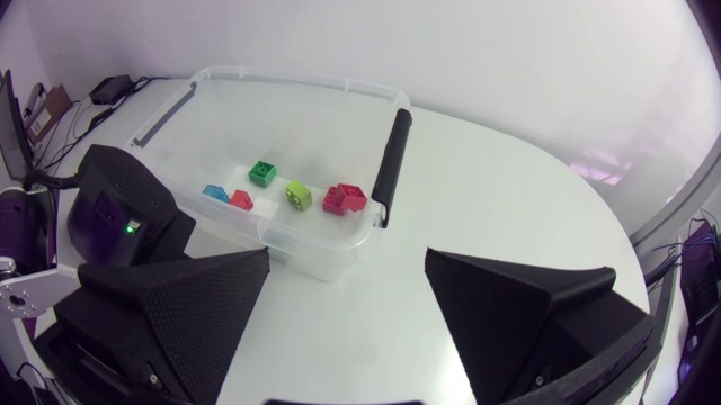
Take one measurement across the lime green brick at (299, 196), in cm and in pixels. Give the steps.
Physical span ≈ 4.3 cm
Edges: (288, 184), (309, 206)
Span in pixels = sqrt((309 - 288)^2 + (206 - 184)^2) = 30 px
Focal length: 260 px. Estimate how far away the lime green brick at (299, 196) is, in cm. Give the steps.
Depth = focal length * physical span / span in pixels = 260 * 4.3 / 30 = 37.3 cm
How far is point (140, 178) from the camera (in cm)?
11.8
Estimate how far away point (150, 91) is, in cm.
58.9
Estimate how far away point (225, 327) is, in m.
0.07
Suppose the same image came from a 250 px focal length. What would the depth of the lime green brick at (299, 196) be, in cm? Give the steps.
Depth = focal length * physical span / span in pixels = 250 * 4.3 / 30 = 35.8 cm
